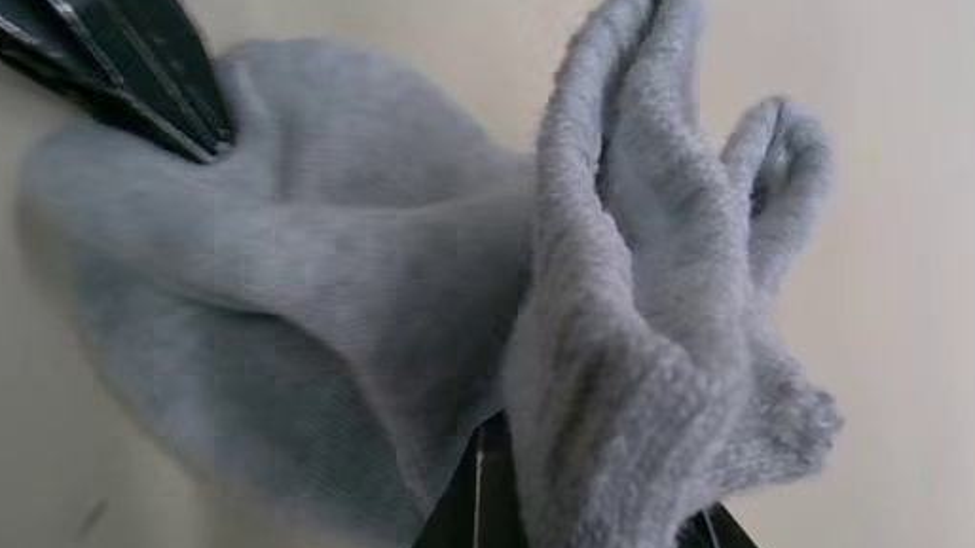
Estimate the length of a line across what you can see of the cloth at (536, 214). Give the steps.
Actual span ≈ 9.1 cm
Edges: (289, 503), (700, 24)
Apparent span = sqrt((700 - 289)^2 + (503 - 24)^2) = 631 px
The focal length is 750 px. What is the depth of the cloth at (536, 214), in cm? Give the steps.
Distance from the camera = focal length * actual span / apparent span = 750 * 9.1 / 631 = 10.8 cm
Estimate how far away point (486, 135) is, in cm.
14.5
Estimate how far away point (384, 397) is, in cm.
10.5
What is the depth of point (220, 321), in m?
0.118
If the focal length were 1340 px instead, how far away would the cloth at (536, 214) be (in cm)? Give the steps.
Distance from the camera = focal length * actual span / apparent span = 1340 * 9.1 / 631 = 19.3 cm
